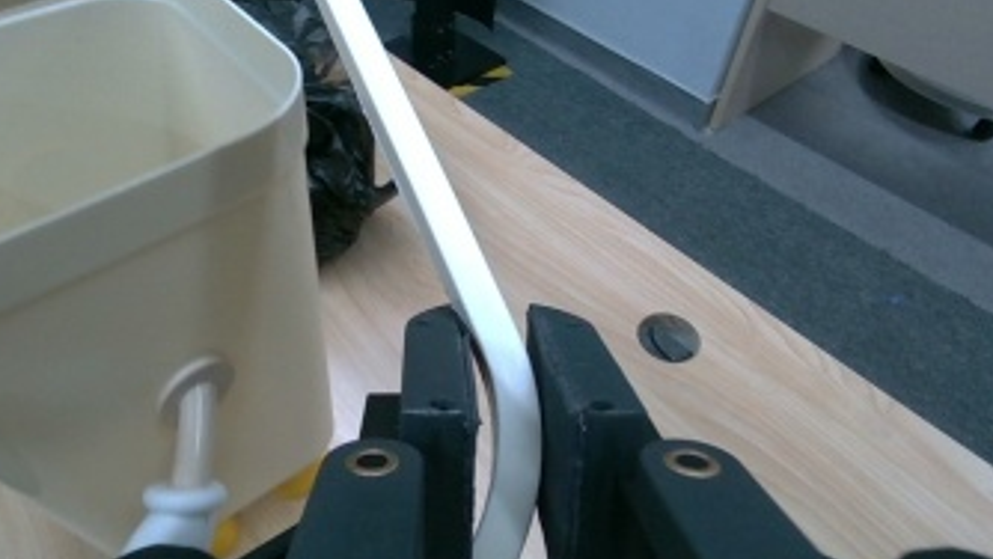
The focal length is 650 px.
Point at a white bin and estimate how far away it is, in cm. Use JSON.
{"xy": [60, 239], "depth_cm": 17.6}
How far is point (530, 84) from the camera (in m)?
1.813
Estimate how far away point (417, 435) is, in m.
0.076
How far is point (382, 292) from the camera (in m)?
0.544
